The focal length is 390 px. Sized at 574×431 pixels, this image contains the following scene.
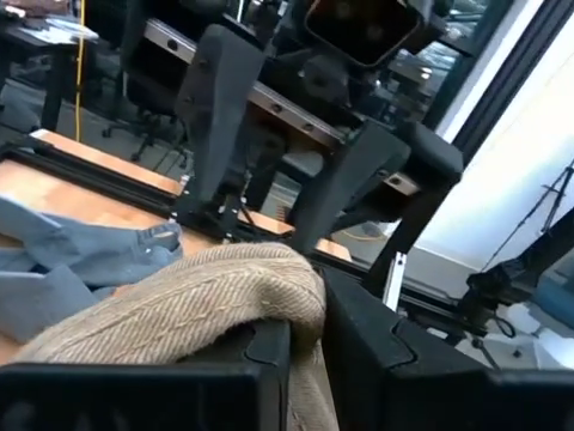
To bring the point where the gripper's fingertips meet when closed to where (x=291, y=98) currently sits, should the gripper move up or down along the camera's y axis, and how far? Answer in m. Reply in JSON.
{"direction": "up", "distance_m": 0.084}

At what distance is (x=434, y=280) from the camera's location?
325.7cm

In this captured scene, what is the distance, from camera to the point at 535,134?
10.089 ft

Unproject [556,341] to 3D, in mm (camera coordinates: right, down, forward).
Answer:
(1838, 865, 2763)

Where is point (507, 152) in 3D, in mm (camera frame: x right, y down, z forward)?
(1711, -489, 3140)

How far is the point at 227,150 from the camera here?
0.567 feet

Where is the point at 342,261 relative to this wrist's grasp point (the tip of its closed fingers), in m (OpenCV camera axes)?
(0.116, 0.079, 0.731)

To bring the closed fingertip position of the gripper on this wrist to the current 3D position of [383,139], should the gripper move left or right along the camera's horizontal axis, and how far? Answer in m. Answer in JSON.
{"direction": "right", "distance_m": 0.047}

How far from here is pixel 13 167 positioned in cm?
63.3

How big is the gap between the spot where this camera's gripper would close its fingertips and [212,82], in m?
0.11

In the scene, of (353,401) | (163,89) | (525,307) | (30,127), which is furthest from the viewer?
(525,307)

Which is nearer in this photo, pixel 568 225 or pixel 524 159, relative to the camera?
pixel 568 225

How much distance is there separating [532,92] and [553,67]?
19.0cm

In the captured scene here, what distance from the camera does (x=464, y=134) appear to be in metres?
0.66

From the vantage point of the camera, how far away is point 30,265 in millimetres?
434

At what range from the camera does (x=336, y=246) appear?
95.0 centimetres

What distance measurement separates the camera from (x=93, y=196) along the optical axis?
0.67 metres

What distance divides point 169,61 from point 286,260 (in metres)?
0.17

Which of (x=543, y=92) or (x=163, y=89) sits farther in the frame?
(x=543, y=92)

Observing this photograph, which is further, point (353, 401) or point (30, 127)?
point (30, 127)

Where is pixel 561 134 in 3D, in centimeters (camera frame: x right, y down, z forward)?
(206.2, -60.9, 306.7)

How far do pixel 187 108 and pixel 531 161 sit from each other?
358.7 cm

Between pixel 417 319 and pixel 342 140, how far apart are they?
70.4cm

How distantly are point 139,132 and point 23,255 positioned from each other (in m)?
3.01

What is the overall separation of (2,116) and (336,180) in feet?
9.64

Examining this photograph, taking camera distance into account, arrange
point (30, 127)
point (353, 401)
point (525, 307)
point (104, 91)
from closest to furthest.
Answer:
point (353, 401)
point (30, 127)
point (525, 307)
point (104, 91)

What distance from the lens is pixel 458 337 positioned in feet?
2.78
